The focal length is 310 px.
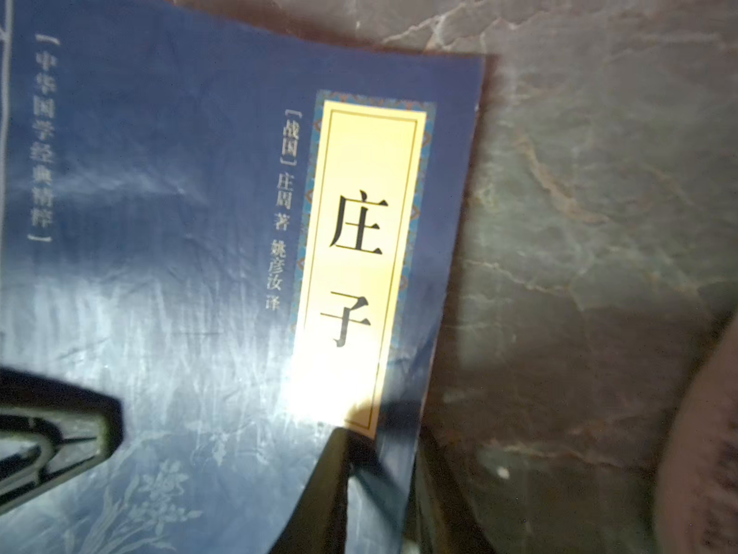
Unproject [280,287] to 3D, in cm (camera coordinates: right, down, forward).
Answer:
(-2.7, 0.3, 9.5)

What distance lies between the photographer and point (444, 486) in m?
0.070

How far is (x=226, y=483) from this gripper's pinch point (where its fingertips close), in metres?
0.052

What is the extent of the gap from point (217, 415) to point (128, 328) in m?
0.037

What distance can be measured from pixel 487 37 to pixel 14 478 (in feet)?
0.598

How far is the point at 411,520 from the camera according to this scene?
0.090 metres

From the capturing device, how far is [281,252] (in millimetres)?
94

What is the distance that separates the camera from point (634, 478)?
2.98 inches

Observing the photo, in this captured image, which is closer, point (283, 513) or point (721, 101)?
point (721, 101)

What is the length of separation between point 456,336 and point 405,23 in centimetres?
9.6

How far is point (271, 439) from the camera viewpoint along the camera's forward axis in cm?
9.9

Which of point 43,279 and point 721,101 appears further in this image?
point 43,279

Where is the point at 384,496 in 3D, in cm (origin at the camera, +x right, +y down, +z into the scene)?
(0.5, 5.9, 9.1)

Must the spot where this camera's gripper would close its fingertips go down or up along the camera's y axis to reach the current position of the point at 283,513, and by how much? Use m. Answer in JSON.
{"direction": "down", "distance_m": 0.021}

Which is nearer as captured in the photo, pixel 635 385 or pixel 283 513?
pixel 635 385

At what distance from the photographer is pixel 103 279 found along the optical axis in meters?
0.096

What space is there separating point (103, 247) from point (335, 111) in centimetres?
7.8

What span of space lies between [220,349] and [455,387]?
0.074 m

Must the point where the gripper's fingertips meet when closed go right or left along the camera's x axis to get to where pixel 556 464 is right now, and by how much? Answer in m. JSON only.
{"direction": "right", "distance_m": 0.047}

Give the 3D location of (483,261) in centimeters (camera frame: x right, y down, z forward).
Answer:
(3.4, -0.4, 9.2)

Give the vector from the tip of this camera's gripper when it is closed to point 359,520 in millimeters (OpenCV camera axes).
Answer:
(-7, 18, -2)

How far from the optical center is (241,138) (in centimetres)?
9.3

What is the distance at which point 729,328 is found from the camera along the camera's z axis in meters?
0.069

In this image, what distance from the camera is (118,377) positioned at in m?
0.100

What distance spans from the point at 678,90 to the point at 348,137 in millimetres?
84
